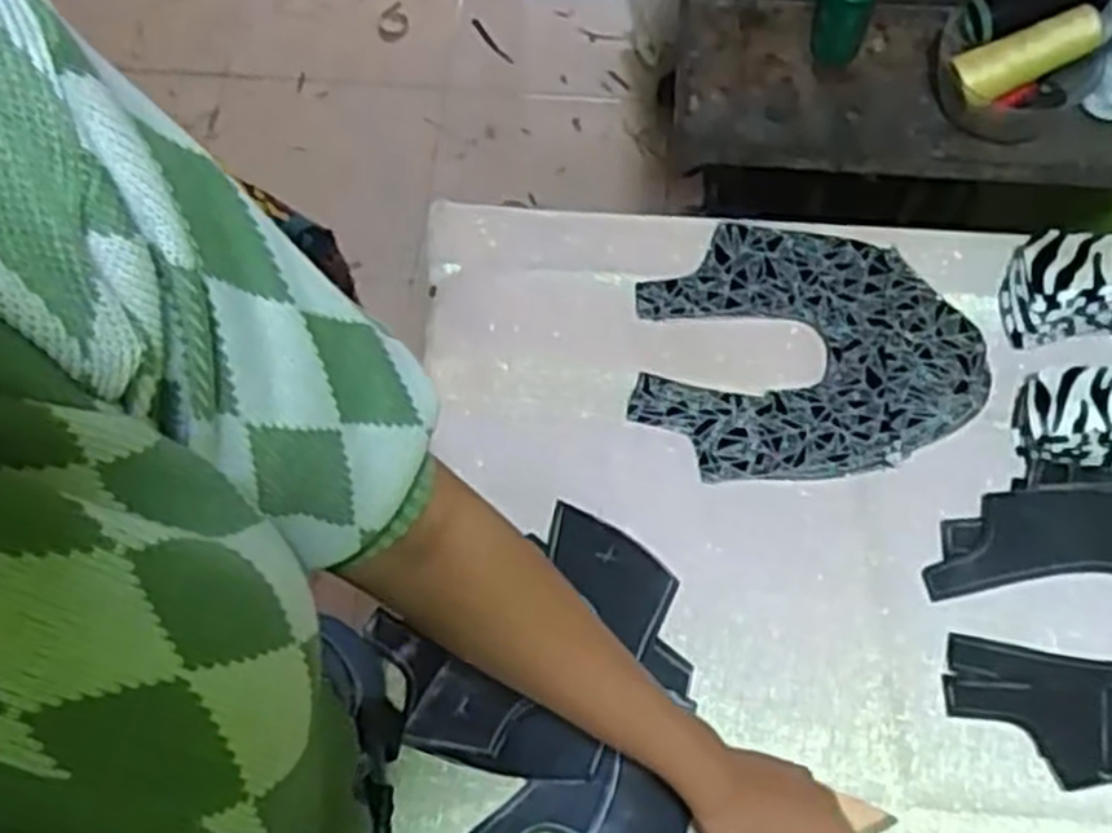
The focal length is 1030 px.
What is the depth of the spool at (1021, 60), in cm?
81.8
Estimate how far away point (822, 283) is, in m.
0.721
